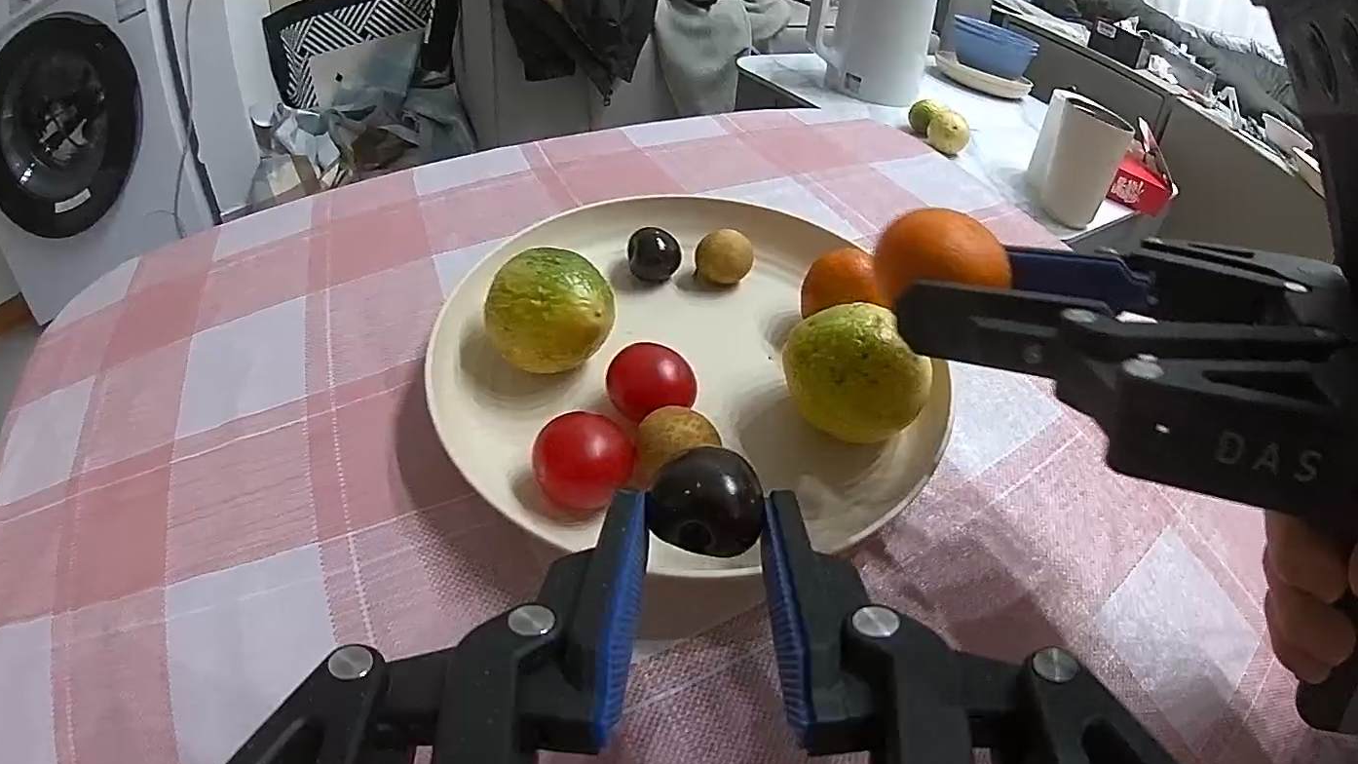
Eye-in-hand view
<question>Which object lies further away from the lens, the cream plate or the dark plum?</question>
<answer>cream plate</answer>
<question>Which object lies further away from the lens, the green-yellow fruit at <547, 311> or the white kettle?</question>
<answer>white kettle</answer>
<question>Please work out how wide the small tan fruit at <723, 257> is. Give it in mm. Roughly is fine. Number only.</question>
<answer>28</answer>
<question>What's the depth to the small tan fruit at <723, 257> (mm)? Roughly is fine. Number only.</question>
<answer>274</answer>
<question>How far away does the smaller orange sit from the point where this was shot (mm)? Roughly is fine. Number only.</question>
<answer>241</answer>
